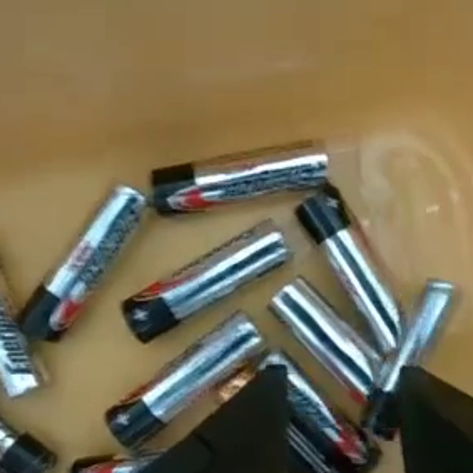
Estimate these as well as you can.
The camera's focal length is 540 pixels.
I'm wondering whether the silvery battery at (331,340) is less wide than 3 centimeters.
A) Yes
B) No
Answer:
A
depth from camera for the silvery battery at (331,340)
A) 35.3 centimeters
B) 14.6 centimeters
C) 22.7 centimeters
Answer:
B
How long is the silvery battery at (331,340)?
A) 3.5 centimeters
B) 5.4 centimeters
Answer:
A
